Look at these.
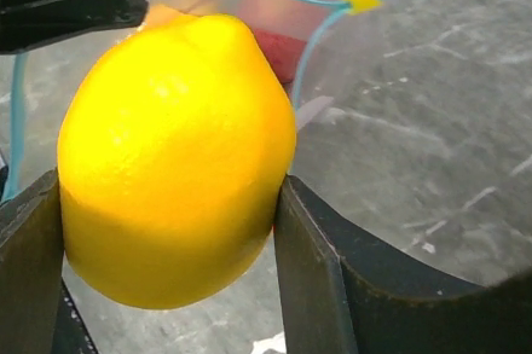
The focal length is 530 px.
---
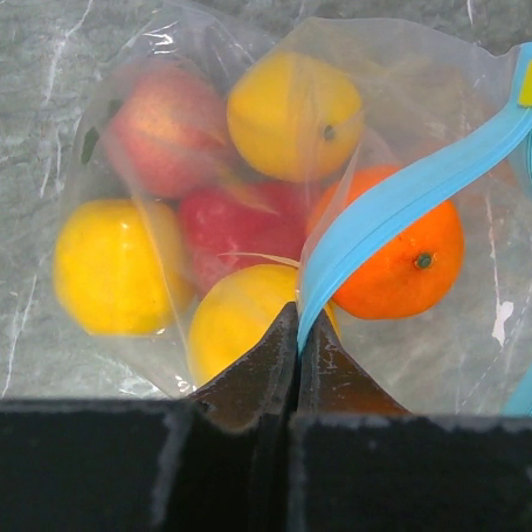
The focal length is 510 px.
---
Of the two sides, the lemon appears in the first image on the left.
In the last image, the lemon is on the left.
